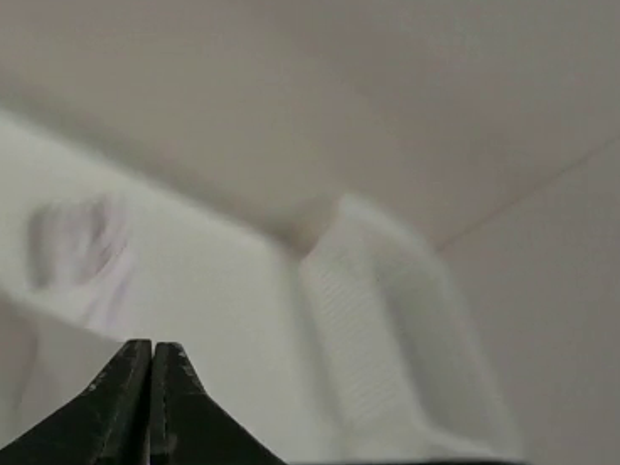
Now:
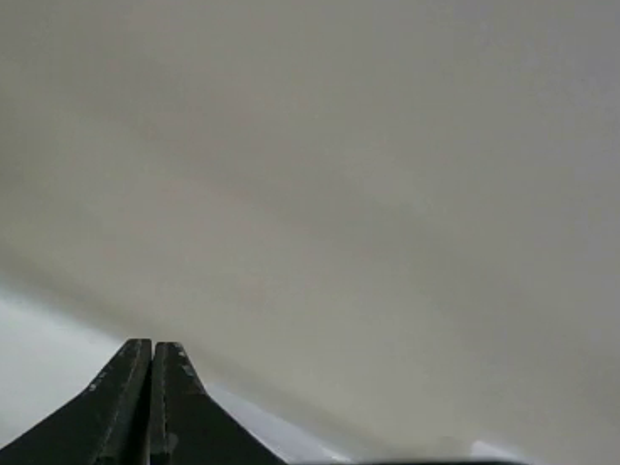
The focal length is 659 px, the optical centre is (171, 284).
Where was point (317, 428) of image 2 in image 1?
[199, 197]
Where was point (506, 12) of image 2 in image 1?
out of view
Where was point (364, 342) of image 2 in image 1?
[241, 96]
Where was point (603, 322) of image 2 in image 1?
[450, 61]
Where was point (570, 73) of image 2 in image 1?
out of view
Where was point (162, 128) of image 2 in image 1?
out of view
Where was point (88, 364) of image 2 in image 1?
out of view
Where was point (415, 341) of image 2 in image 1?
[287, 91]
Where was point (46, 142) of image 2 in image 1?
out of view
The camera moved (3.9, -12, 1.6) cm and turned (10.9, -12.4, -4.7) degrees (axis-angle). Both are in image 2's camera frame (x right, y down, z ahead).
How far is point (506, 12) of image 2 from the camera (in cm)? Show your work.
In image 1: out of view, so can't triangulate
Depth by eye ≈ 45.3 cm
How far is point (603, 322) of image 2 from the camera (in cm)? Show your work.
In image 1: (450, 61)
Lens distortion: too large to triangulate
Depth by eye ≈ 64.9 cm
